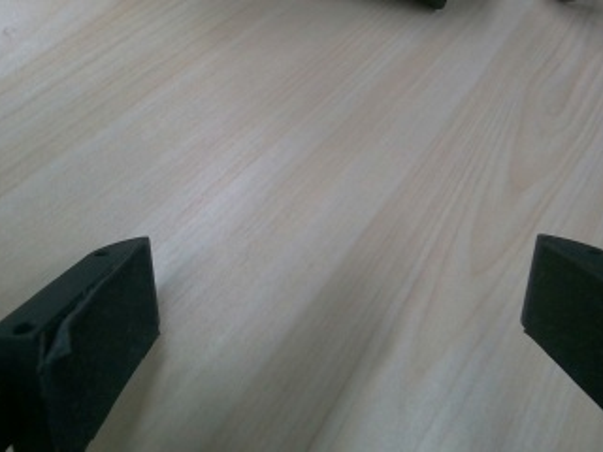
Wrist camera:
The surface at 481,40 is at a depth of 19.1 cm.
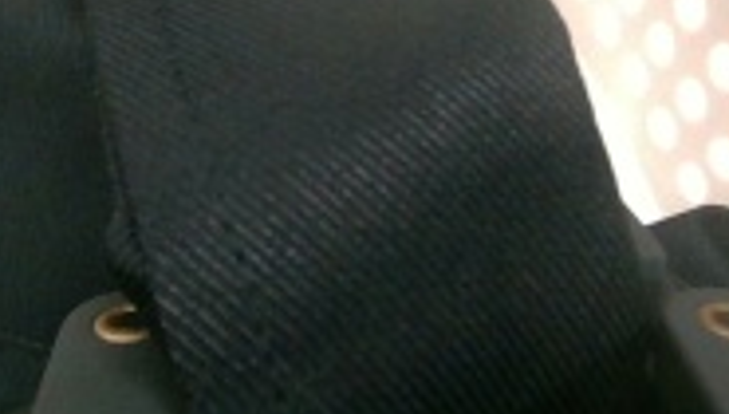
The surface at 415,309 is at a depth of 6.7 cm.
